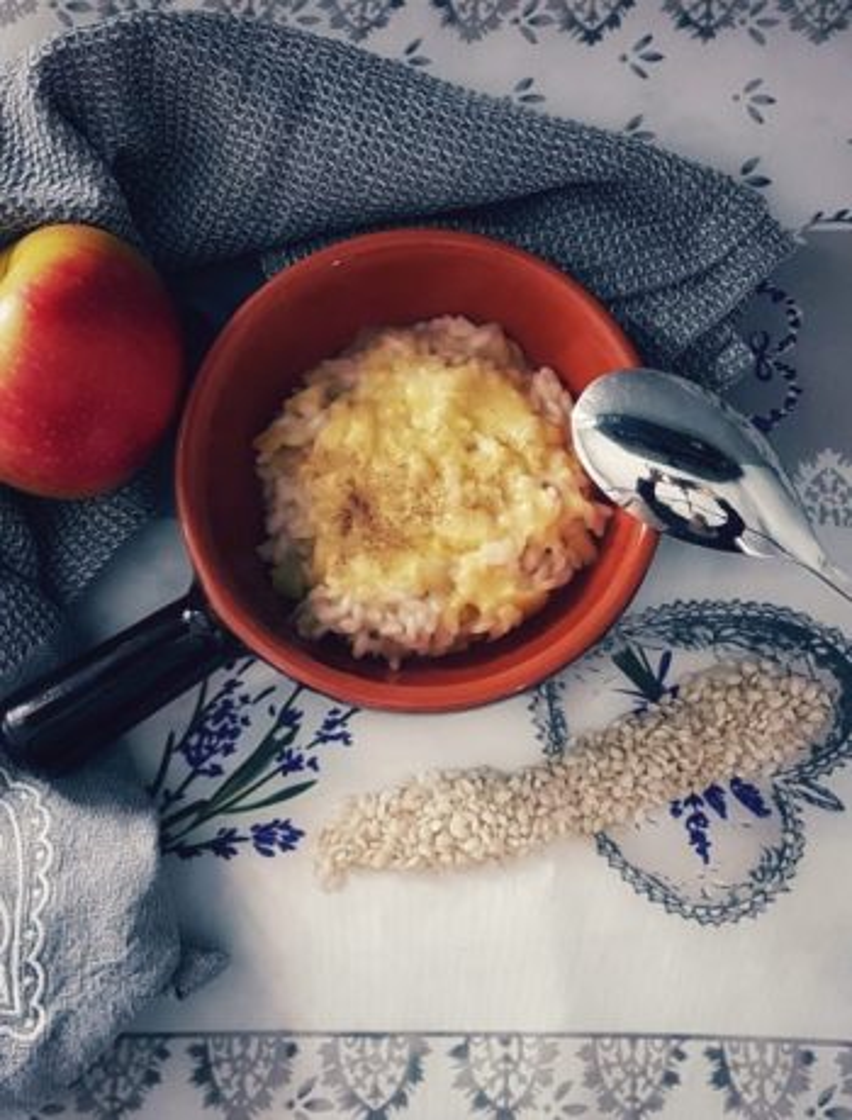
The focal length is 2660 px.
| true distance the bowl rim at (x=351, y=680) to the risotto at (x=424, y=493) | 5.6 cm. |
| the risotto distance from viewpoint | 73.2 cm. |
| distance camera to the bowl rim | 72.3 cm. |
